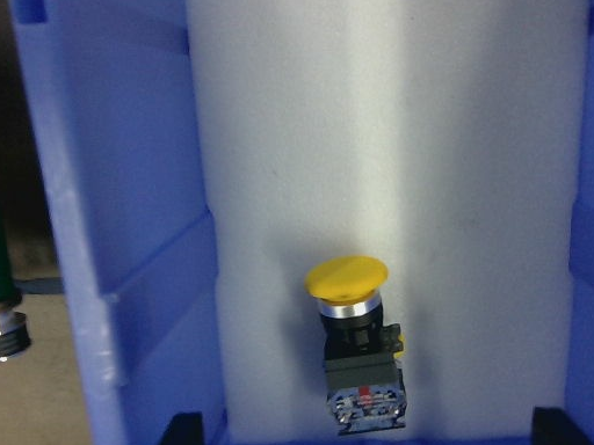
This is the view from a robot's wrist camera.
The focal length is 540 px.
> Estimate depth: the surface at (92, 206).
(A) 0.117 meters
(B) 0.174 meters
B
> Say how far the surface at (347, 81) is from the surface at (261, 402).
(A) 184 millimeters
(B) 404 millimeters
A
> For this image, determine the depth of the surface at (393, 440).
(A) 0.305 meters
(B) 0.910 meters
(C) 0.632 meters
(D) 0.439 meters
A
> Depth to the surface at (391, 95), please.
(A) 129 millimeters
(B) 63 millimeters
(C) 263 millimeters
C
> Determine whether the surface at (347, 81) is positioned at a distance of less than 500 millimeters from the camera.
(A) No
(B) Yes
B
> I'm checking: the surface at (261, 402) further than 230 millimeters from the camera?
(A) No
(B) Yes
B
